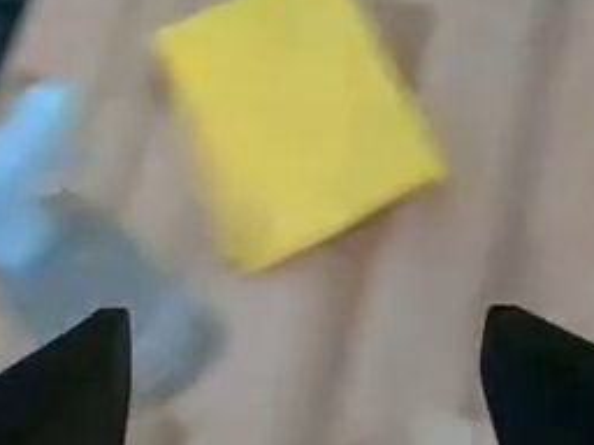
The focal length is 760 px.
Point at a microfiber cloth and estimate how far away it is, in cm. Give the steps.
Position in the image: (312, 144)
Endpoints: (196, 156), (393, 62)
Apparent size = √((393 − 196)² + (156 − 62)²) = 218 px
Physical size ≈ 15.1 cm
Distance from the camera = focal length × physical size / apparent size = 760 × 15.1 / 218 = 52.6 cm
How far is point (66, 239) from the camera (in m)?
0.319
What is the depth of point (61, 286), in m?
0.329
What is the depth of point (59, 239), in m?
0.312
